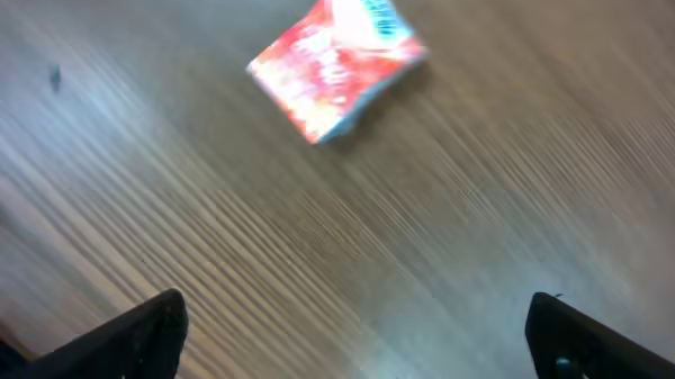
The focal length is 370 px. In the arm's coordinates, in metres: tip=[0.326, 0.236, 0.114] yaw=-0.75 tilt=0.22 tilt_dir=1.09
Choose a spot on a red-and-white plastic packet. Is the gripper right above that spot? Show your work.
Red-and-white plastic packet: pixel (351, 47)
Where the gripper would land: (370, 187)
Offset right in the image ≈ -0.008 m
Offset up in the image ≈ 0.075 m
Image right, in the arm's axes = (cos(yaw), sin(yaw)) = (cos(-0.75), sin(-0.75)) = (0.732, -0.682)
Image up, in the arm's axes = (-sin(yaw), cos(yaw)) = (0.682, 0.732)
Move = offset right × image right + offset up × image up = -0.008 × (0.732, -0.682) + 0.075 × (0.682, 0.732) = (0.045, 0.060) m
Target = tip + move = (0.326, 0.236) + (0.045, 0.060) = (0.371, 0.296) m
Length of the move = √(0.045² + 0.060²) = 0.075 m
Lined up (within 0.02 m)? 0.075 ≥ 0.02, so no
